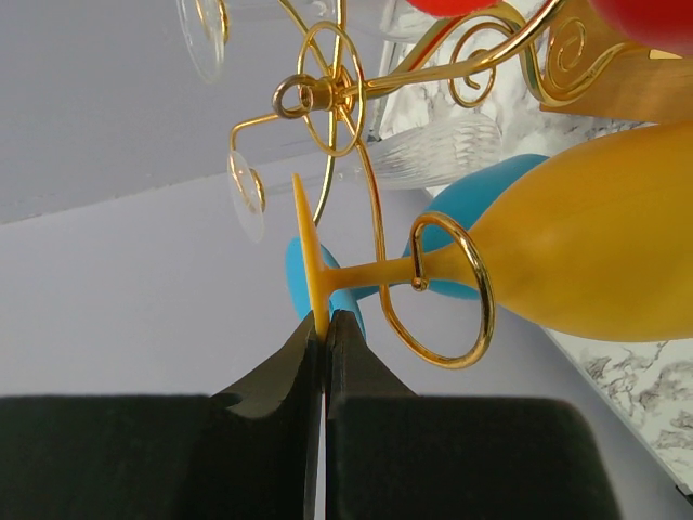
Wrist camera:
<question>I want the depth gap: how far behind the spot at (x=619, y=18) is the spot at (x=247, y=155)? In centimetres, please. Tell me briefly.</question>
<answer>Roughly 52.0cm farther from the camera.</answer>
<question>I want the depth gap: how far behind the spot at (x=633, y=231) is the spot at (x=648, y=367)? In centimetres, please. Tell me briefly.</question>
<answer>Roughly 30.6cm farther from the camera.</answer>
<question>I want the depth gap: how far behind the spot at (x=652, y=179) is the spot at (x=624, y=335)? In centimetres, please. Tell me briefly.</question>
<answer>Roughly 2.4cm farther from the camera.</answer>
<question>What's the depth of the spot at (x=401, y=265) in this frame? In centimetres, please. Answer in a sentence.</question>
<answer>I'd estimate 14.8cm.</answer>
<question>What is the Euclidean distance between the spot at (x=619, y=18) and the spot at (x=401, y=265)? In centimetres, please. Tell me briefly.</question>
<answer>Estimated: 11.9cm.</answer>
<question>What is the direct line distance between the spot at (x=247, y=155) and the spot at (x=648, y=367)? In centimetres, please. Answer in a sentence.</question>
<answer>They're about 59.6cm apart.</answer>
